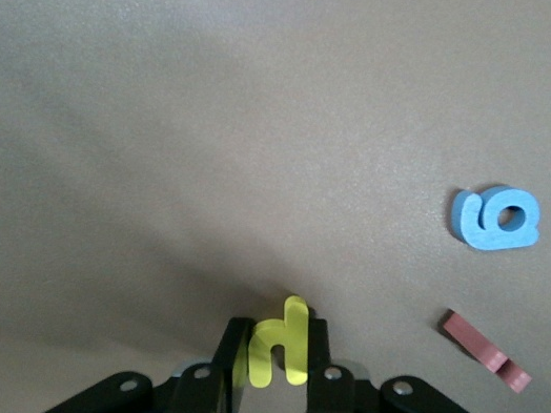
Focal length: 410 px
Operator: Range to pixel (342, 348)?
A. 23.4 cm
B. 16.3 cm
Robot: B. 16.3 cm
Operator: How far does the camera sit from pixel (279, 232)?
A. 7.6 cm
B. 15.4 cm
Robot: B. 15.4 cm
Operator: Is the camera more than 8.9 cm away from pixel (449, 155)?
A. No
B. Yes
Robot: B. Yes
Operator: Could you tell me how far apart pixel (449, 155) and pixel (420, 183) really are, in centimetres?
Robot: 1.6 cm.
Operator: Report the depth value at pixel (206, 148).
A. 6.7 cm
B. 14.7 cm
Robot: B. 14.7 cm
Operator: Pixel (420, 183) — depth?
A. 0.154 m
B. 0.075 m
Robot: A. 0.154 m
